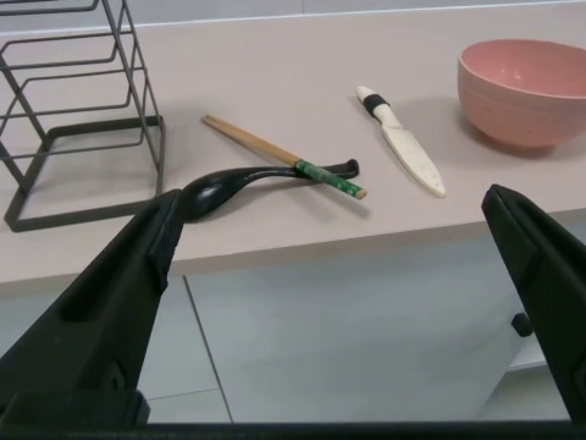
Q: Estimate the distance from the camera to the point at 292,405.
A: The point at 292,405 lies at roughly 504 millimeters from the camera.
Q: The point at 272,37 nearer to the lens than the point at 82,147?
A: nope
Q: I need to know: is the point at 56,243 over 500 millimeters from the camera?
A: nope
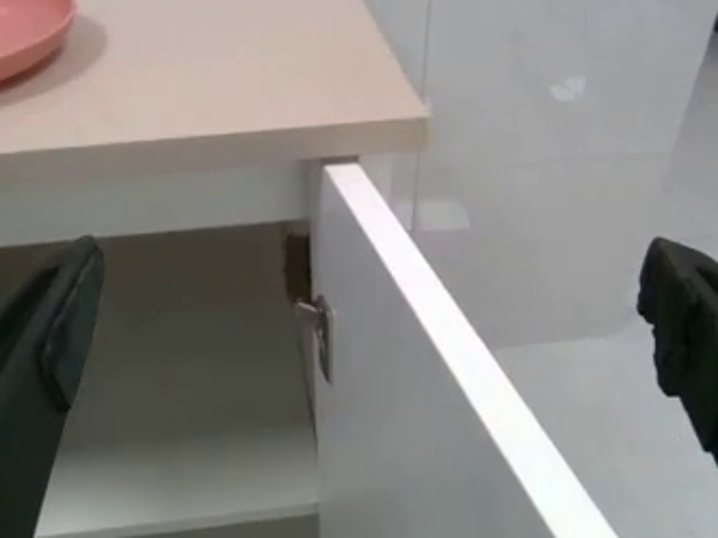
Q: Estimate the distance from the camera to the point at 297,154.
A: The point at 297,154 lies at roughly 317 millimeters from the camera.
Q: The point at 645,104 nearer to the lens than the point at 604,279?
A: yep
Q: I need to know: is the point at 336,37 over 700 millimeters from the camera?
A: nope
